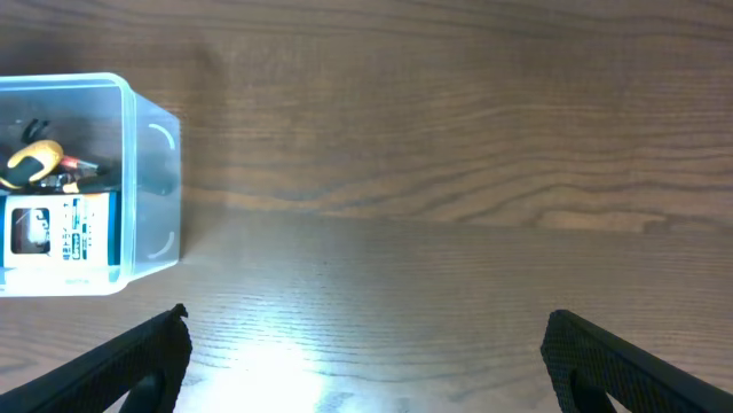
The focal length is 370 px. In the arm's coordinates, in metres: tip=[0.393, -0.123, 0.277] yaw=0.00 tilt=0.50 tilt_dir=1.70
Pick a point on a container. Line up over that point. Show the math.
Container: pixel (112, 126)
Going straight down, the gripper lands at: (383, 256)
Error right in the picture ≈ -0.298 m
Error up in the picture ≈ 0.139 m
Picture right, in the arm's axes = (cos(yaw), sin(yaw)) = (cos(0.00), sin(0.00)) = (1.000, 0.000)
Picture up, in the arm's axes = (-sin(yaw), cos(yaw)) = (0.000, 1.000)
Move = error right · picture right + error up · picture up = -0.298 · (1.000, 0.000) + 0.139 · (0.000, 1.000) = (-0.298, 0.139) m
New position = tip + move = (0.393, -0.123) + (-0.298, 0.139) = (0.095, 0.016) m
Length of the move = √((-0.298)² + 0.139²) = 0.329 m
Already lined up (within 0.02 m)? 0.329 ≥ 0.02, so no
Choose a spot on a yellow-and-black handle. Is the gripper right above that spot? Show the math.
Yellow-and-black handle: pixel (34, 161)
Going straight down, the gripper lands at: (383, 256)
Error right in the picture ≈ -0.347 m
Error up in the picture ≈ 0.094 m
Picture right, in the arm's axes = (cos(yaw), sin(yaw)) = (cos(0.00), sin(0.00)) = (1.000, 0.000)
Picture up, in the arm's axes = (-sin(yaw), cos(yaw)) = (0.000, 1.000)
Move = error right · picture right + error up · picture up = -0.347 · (1.000, 0.000) + 0.094 · (0.000, 1.000) = (-0.347, 0.094) m
New position = tip + move = (0.393, -0.123) + (-0.347, 0.094) = (0.046, -0.029) m
Length of the move = √((-0.347)² + 0.094²) = 0.360 m
Lined up (within 0.02 m)? 0.360 ≥ 0.02, so no
